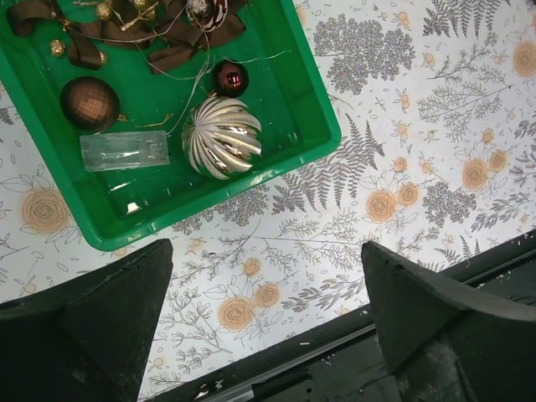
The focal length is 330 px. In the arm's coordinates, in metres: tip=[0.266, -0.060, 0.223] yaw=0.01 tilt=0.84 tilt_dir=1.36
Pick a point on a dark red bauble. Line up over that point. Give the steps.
Dark red bauble: pixel (231, 77)
Going straight down, the gripper lands at: (219, 211)
Error right in the picture ≈ 0.006 m
Error up in the picture ≈ 0.131 m
Picture right, in the arm's axes = (cos(yaw), sin(yaw)) = (cos(0.01), sin(0.01)) = (1.000, 0.010)
Picture up, in the arm's axes = (-sin(yaw), cos(yaw)) = (-0.010, 1.000)
Move = error right × picture right + error up × picture up = 0.006 × (1.000, 0.010) + 0.131 × (-0.010, 1.000) = (0.005, 0.131) m
New position = tip + move = (0.266, -0.060) + (0.005, 0.131) = (0.271, 0.071) m
Distance to move = √(0.005² + 0.131²) = 0.131 m
Lined up before moving (within 0.02 m)? 0.131 ≥ 0.02, so no
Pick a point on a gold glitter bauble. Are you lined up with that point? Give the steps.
Gold glitter bauble: pixel (56, 45)
Going straight down, the gripper lands at: (219, 211)
Error right in the picture ≈ -0.150 m
Error up in the picture ≈ 0.152 m
Picture right, in the arm's axes = (cos(yaw), sin(yaw)) = (cos(0.01), sin(0.01)) = (1.000, 0.010)
Picture up, in the arm's axes = (-sin(yaw), cos(yaw)) = (-0.010, 1.000)
Move = error right × picture right + error up × picture up = -0.150 × (1.000, 0.010) + 0.152 × (-0.010, 1.000) = (-0.152, 0.150) m
New position = tip + move = (0.266, -0.060) + (-0.152, 0.150) = (0.114, 0.090) m
Distance to move = √((-0.152)² + 0.150²) = 0.214 m
Lined up (within 0.02 m)? 0.214 ≥ 0.02, so no
